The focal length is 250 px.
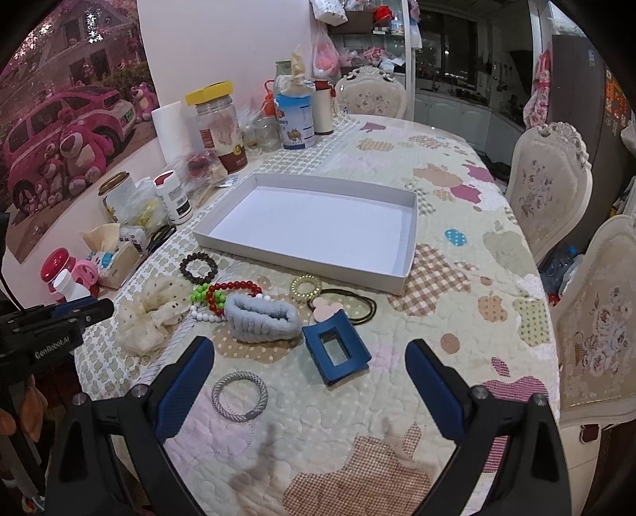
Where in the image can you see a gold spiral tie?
[306,287]

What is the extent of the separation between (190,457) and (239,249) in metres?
0.278

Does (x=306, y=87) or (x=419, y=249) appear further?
(x=306, y=87)

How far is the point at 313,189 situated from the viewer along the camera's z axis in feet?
1.506

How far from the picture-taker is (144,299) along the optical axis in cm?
28.7

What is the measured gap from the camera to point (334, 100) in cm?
63.7

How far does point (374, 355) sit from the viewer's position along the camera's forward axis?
0.783 ft

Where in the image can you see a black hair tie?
(372,310)

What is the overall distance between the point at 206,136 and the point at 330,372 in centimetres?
59.5

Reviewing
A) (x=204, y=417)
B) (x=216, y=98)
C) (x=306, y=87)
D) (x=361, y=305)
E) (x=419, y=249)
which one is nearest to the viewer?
(x=204, y=417)

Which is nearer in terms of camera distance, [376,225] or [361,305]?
[361,305]

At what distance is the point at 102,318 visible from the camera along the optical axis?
16.1cm

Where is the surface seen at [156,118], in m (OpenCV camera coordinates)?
(-0.365, -0.371, 0.418)

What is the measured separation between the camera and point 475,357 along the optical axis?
0.704ft

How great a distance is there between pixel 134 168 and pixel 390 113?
1.488m

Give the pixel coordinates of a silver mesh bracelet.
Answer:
(218, 401)

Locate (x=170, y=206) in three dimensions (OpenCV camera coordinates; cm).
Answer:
(-27.3, -13.0, 42.2)

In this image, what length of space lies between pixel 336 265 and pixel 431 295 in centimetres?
12.8

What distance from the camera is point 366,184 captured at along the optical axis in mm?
411

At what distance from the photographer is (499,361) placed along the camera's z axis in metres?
0.203
